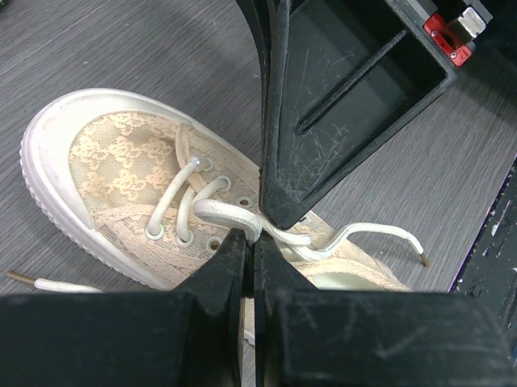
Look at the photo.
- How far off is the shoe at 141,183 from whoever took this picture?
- 0.191 metres
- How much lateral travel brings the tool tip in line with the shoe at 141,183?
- Left 0.059 metres
